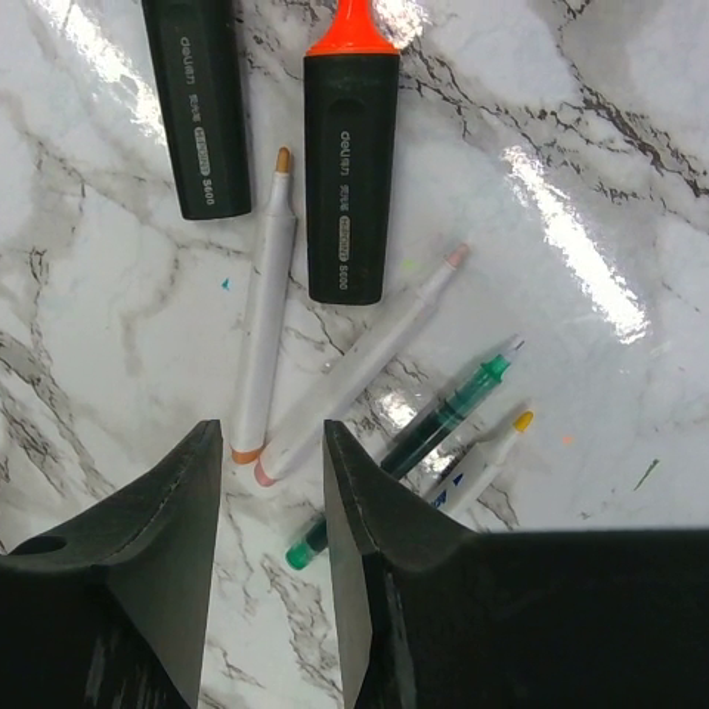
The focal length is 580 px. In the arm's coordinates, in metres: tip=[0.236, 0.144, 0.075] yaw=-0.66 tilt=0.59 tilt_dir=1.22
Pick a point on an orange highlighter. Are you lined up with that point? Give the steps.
Orange highlighter: pixel (352, 67)
Where the gripper would land: (313, 359)
Error right in the picture ≈ 0.015 m
Error up in the picture ≈ 0.091 m
Picture right, in the arm's axes = (cos(yaw), sin(yaw)) = (cos(-0.66), sin(-0.66)) = (0.790, -0.613)
Picture up, in the arm's axes = (-sin(yaw), cos(yaw)) = (0.613, 0.790)
Move = error right × picture right + error up × picture up = 0.015 × (0.790, -0.613) + 0.091 × (0.613, 0.790) = (0.068, 0.063) m
New position = tip + move = (0.236, 0.144) + (0.068, 0.063) = (0.304, 0.207) m
Length of the move = √(0.068² + 0.063²) = 0.093 m
Lined up (within 0.02 m)? 0.093 ≥ 0.02, so no
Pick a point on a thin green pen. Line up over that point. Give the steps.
Thin green pen: pixel (436, 424)
Where the gripper would land: (313, 359)
Error right in the picture ≈ 0.045 m
Error up in the picture ≈ -0.018 m
Picture right, in the arm's axes = (cos(yaw), sin(yaw)) = (cos(-0.66), sin(-0.66)) = (0.790, -0.613)
Picture up, in the arm's axes = (-sin(yaw), cos(yaw)) = (0.613, 0.790)
Move = error right × picture right + error up × picture up = 0.045 × (0.790, -0.613) + (-0.018) × (0.613, 0.790) = (0.025, -0.042) m
New position = tip + move = (0.236, 0.144) + (0.025, -0.042) = (0.261, 0.102) m
Length of the move = √(0.025² + (-0.042)²) = 0.049 m
Lined up before the move (within 0.02 m)? 0.049 ≥ 0.02, so no
